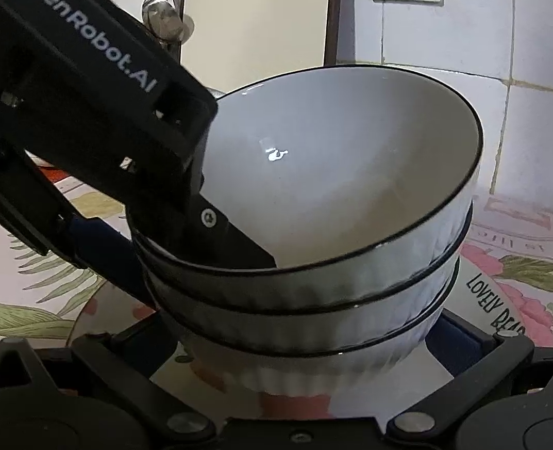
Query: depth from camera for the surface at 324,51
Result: approx. 406 millimeters
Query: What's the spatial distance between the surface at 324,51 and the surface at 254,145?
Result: approx. 304 millimeters
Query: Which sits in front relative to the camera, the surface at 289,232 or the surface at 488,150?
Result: the surface at 289,232
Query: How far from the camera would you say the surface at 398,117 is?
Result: approx. 137 millimeters
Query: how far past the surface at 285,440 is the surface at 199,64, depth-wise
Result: approx. 481 millimeters
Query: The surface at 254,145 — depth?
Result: approx. 158 millimeters
